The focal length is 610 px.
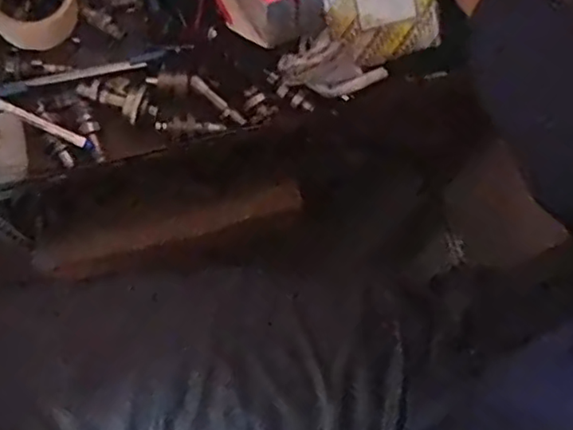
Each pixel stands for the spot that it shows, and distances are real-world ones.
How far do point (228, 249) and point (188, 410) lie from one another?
0.437 metres

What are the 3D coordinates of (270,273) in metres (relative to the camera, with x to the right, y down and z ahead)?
(-0.023, 0.081, 0.839)

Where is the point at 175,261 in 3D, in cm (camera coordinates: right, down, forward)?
(-15.3, 6.4, 82.2)

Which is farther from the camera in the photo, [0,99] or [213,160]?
[213,160]

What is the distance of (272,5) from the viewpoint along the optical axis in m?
0.603

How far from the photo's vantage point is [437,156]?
0.808 meters

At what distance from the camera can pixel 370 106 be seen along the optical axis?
0.795 meters

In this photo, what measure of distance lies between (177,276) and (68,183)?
0.632 feet

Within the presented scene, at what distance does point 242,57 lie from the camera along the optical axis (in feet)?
2.195

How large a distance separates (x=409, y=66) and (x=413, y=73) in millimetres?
10

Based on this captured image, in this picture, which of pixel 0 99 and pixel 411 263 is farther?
pixel 411 263

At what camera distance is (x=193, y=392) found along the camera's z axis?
1.324ft

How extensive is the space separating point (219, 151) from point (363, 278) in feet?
0.865

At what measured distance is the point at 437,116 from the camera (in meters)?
0.786

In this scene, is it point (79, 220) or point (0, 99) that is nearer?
point (0, 99)

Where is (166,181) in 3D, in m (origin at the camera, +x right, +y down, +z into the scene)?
(-0.160, -0.044, 0.800)

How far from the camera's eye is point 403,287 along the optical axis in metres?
0.849

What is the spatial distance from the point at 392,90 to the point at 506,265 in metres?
0.269

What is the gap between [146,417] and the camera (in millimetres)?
397

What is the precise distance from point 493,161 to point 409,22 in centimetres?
24.4

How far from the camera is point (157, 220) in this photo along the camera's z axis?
815 mm
